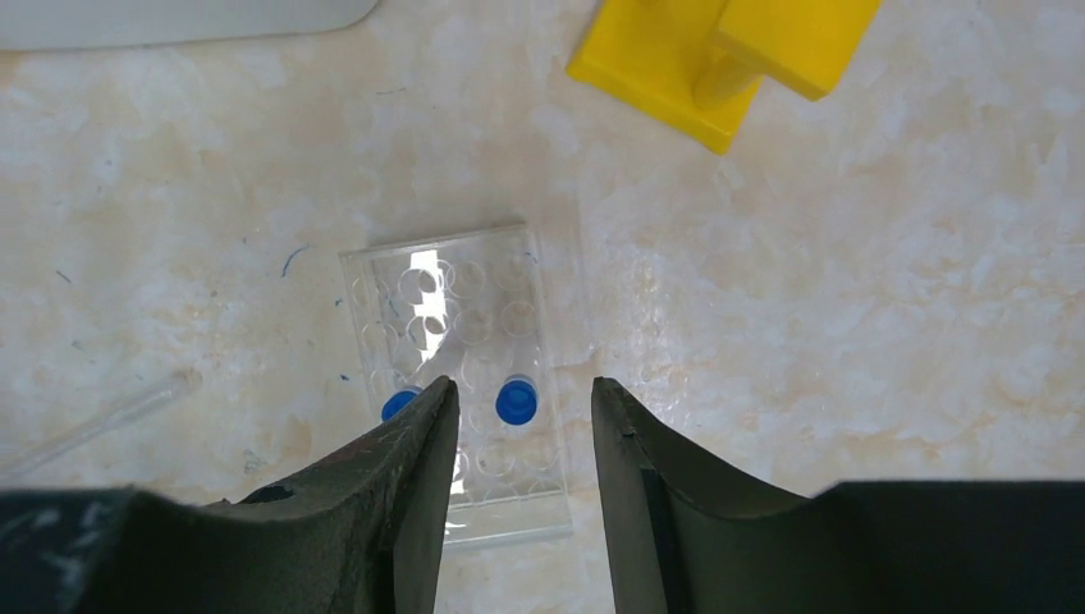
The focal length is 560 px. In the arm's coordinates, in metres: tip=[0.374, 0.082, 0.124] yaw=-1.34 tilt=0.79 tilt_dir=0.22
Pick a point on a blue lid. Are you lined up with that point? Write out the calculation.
Blue lid: pixel (517, 399)
Going straight down, the gripper lands at: (529, 336)
Gap right in the picture ~ -0.003 m
Gap up in the picture ~ -0.010 m
Picture right, in the arm's axes = (cos(yaw), sin(yaw)) = (cos(-1.34), sin(-1.34)) = (0.229, -0.973)
Picture up, in the arm's axes = (-sin(yaw), cos(yaw)) = (0.973, 0.229)
Move = gap right * picture right + gap up * picture up = -0.003 * (0.229, -0.973) + (-0.010) * (0.973, 0.229) = (-0.010, 0.001) m
Goal = tip + move = (0.374, 0.082) + (-0.010, 0.001) = (0.364, 0.083) m
Length of the move = sqrt((-0.010)**2 + 0.001**2) = 0.010 m
Lined up (within 0.02 m)? 0.010 < 0.02, so yes
